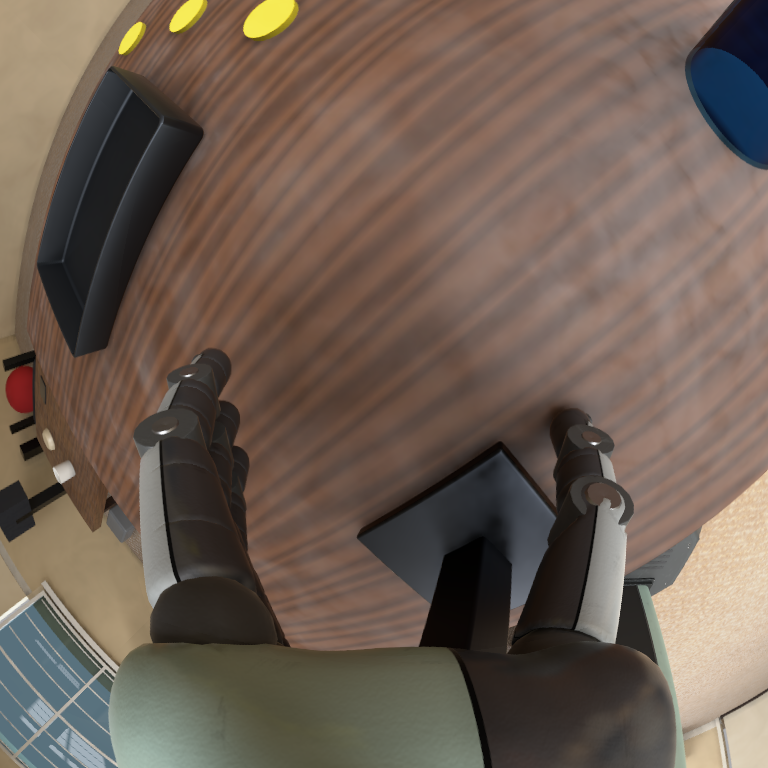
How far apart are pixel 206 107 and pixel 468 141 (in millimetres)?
161

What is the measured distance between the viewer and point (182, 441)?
2.60 inches

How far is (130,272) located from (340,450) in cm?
19.6

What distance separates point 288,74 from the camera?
126 mm

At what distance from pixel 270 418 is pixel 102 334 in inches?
6.84

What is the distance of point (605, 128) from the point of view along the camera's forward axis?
0.096 metres

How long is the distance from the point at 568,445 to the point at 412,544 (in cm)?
10.4

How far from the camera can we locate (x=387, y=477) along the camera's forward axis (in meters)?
0.177

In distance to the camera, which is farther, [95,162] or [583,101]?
[95,162]

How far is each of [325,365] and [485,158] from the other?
0.397 feet

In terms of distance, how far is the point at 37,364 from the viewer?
103.1cm

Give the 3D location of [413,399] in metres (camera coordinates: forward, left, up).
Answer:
(0.160, -0.014, -0.007)

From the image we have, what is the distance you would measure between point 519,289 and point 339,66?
0.142 m

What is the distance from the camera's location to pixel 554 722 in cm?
1.9

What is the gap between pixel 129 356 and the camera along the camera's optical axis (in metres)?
0.222

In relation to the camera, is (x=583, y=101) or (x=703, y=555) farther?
(x=703, y=555)

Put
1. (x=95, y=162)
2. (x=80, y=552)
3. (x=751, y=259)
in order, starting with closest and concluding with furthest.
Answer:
1. (x=751, y=259)
2. (x=95, y=162)
3. (x=80, y=552)

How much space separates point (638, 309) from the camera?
0.381 ft

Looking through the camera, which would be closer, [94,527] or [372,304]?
[372,304]

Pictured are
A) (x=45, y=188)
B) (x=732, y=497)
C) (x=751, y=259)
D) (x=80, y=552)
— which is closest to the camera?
(x=751, y=259)

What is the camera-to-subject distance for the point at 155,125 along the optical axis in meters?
0.154

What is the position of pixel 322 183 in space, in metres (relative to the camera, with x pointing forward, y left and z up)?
(0.141, 0.029, 0.094)

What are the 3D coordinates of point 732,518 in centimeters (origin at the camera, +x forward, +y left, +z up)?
(76.4, -133.2, -51.4)
